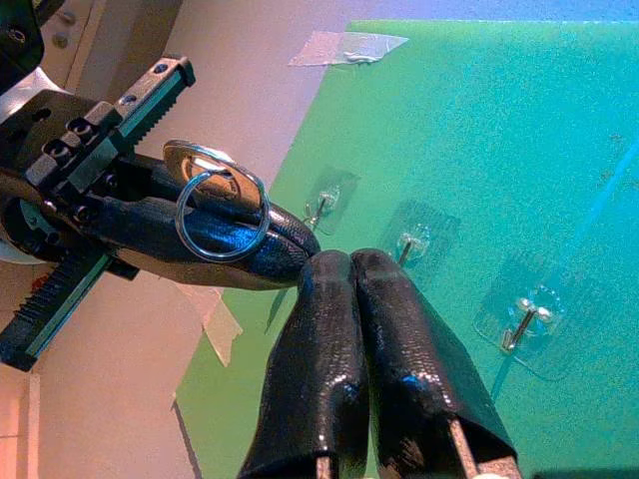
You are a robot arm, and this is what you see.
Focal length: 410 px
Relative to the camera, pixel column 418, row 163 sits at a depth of 29.5 centimeters.
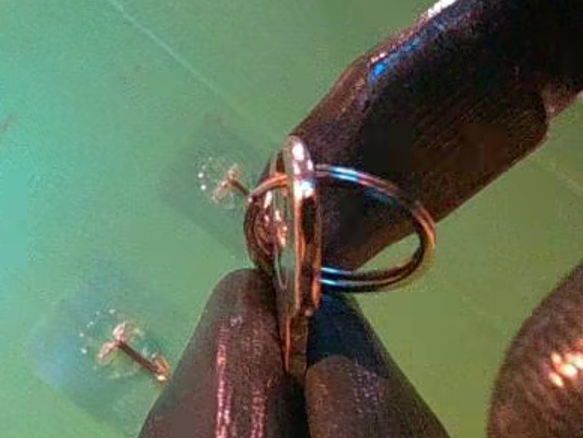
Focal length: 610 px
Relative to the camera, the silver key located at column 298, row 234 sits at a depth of 6.8 centimeters.
